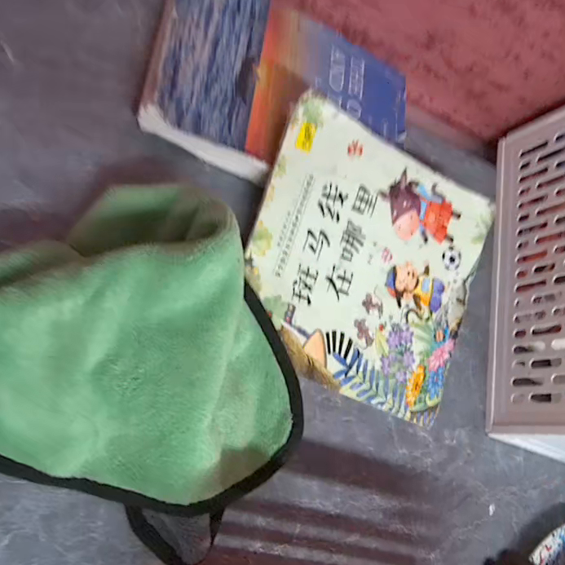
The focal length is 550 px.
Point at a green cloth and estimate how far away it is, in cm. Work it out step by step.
Pixel: (99, 366)
Edges: (33, 245), (180, 504)
Size in the image = sqrt((180 - 33)^2 + (504 - 245)^2) = 298 px
True size ≈ 14.9 cm
Distance = focal length * true size / size in the image = 550 * 14.9 / 298 = 27.5 cm
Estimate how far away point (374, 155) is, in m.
0.390
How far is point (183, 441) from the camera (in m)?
0.287
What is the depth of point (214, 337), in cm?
29.3
